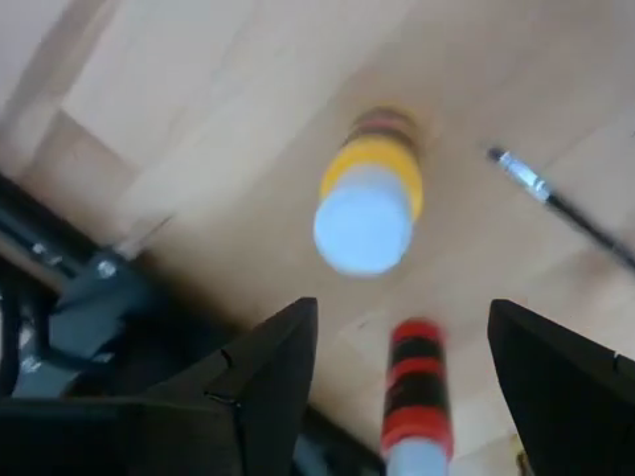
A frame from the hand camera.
how far from the white cap seen at 363,218 are the gripper tips right now
(Unit: meters)
Something like 0.028 m.
